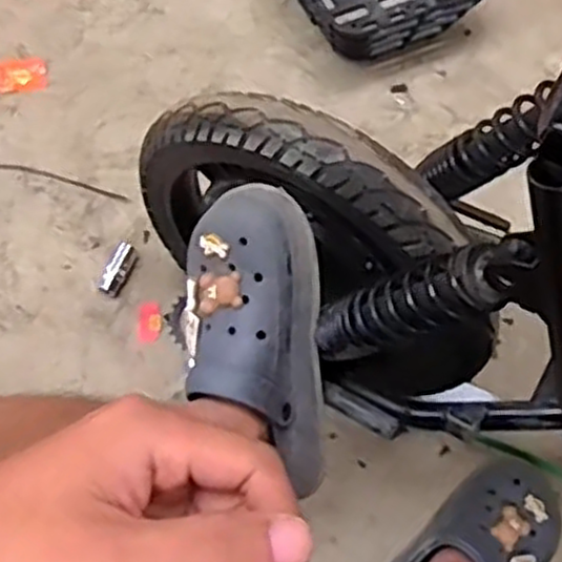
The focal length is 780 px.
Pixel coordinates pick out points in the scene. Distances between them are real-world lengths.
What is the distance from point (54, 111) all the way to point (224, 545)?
0.968 meters

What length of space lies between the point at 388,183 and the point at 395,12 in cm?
66.8

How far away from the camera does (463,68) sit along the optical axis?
114.6cm

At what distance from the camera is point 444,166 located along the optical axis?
0.698m

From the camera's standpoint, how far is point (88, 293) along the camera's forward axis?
975mm

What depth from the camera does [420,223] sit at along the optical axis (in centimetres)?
61.6

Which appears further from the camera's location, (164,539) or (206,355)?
(206,355)

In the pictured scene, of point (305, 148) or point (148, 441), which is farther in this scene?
point (305, 148)

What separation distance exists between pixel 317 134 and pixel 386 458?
17.80 inches

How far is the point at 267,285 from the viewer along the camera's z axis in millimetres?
617

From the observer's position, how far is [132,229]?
1009 millimetres

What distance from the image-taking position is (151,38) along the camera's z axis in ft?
3.763

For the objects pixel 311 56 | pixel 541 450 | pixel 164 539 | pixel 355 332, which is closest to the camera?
pixel 164 539

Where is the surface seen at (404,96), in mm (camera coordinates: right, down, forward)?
(178, -267, 1119)

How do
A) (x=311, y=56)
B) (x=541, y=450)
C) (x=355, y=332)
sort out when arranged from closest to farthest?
(x=355, y=332)
(x=541, y=450)
(x=311, y=56)

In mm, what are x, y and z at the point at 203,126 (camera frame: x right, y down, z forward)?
(-67, -134, 666)

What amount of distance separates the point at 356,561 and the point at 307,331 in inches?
14.13

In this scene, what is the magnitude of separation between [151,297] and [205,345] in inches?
14.04

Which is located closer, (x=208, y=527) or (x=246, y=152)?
(x=208, y=527)

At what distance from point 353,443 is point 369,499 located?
0.208ft

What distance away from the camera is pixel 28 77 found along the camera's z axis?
1.103 metres

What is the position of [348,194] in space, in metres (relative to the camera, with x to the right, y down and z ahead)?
(0.052, -0.068, 0.614)

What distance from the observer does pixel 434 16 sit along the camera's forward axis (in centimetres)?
113.2
